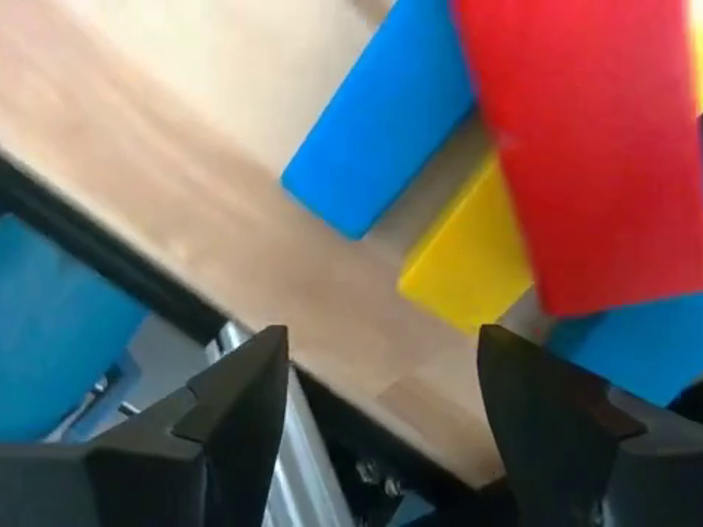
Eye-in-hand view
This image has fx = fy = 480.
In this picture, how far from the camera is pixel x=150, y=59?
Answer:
11.2 cm
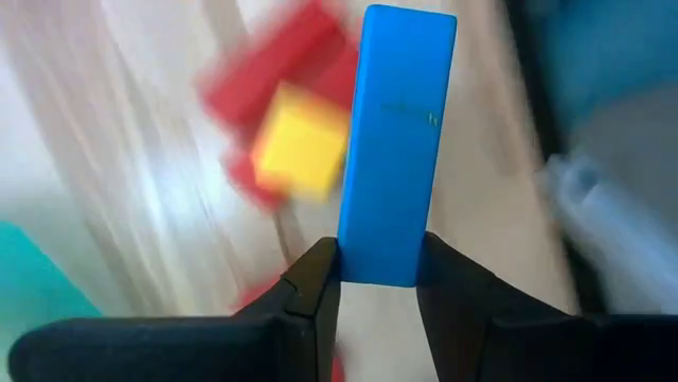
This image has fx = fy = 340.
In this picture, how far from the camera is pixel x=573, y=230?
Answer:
17.2 cm
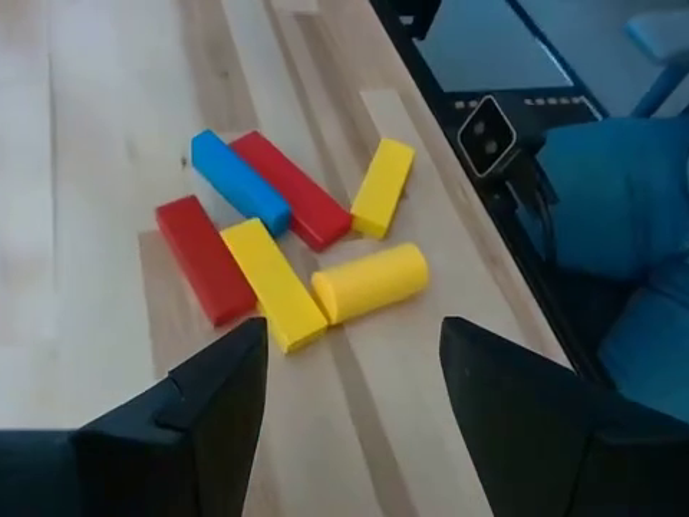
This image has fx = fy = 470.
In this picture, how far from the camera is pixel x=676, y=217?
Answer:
65.7 cm
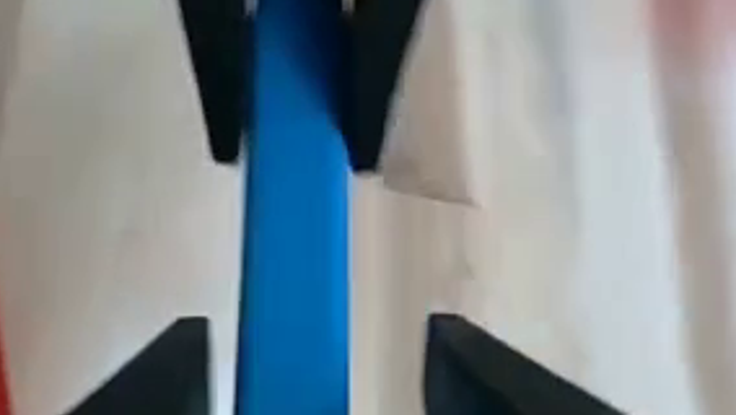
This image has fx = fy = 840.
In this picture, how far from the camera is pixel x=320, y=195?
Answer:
12.1 cm
